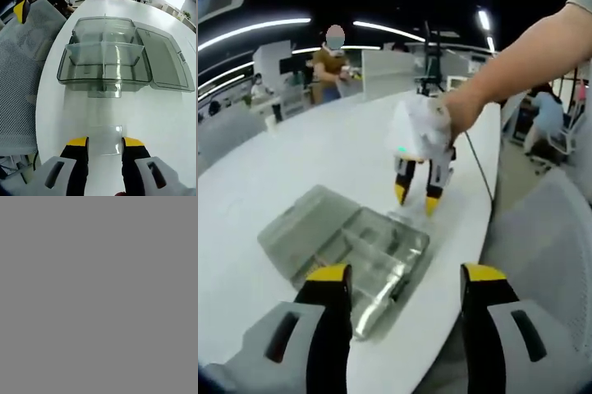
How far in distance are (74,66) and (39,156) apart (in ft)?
0.655

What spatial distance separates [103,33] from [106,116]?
186 millimetres

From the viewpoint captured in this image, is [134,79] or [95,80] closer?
[95,80]

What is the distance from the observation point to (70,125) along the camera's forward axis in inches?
5.08

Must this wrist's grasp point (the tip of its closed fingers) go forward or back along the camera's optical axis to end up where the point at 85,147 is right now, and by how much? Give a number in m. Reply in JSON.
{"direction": "back", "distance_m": 0.048}

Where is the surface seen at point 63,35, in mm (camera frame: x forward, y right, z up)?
(180, -99, 175)

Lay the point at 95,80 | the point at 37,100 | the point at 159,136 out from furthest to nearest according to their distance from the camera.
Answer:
the point at 37,100
the point at 159,136
the point at 95,80

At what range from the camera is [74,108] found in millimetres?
134

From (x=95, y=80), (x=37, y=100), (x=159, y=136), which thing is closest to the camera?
(x=95, y=80)

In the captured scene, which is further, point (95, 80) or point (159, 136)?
point (159, 136)

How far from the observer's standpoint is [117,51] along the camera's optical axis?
0.109 metres

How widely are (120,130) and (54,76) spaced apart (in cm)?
15.4

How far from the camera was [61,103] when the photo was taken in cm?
13.8

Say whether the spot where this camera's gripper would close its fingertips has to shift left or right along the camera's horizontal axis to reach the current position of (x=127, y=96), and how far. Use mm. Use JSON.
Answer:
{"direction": "right", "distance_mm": 29}

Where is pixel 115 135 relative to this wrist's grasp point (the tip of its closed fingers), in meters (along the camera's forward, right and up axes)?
(-0.005, 0.009, 0.001)

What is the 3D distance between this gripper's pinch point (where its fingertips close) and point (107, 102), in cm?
5.1

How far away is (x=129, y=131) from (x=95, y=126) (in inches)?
2.12

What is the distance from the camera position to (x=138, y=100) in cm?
13.0

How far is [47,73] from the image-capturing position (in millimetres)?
154

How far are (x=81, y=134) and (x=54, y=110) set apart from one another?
0.062 meters

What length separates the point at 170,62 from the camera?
0.130m

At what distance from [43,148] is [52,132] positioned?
0.047m

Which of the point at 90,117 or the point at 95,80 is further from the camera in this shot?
the point at 90,117

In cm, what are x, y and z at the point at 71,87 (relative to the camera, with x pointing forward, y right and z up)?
(12.3, -3.9, 1.5)

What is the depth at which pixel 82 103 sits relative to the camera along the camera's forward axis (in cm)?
13.5

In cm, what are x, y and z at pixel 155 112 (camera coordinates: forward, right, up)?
(12.3, 9.8, -2.4)

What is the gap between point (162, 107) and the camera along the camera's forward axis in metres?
0.123
